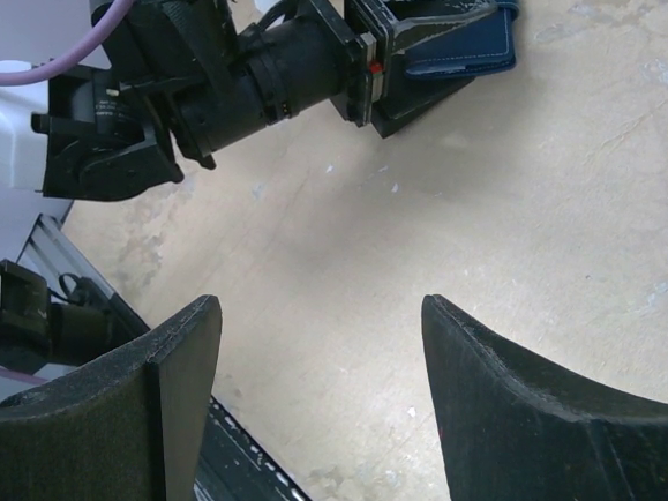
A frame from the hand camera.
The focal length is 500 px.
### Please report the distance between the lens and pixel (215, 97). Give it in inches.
11.6

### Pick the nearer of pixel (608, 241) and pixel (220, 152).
pixel (608, 241)

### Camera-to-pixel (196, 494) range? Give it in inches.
16.2

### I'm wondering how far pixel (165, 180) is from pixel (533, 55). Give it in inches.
10.5

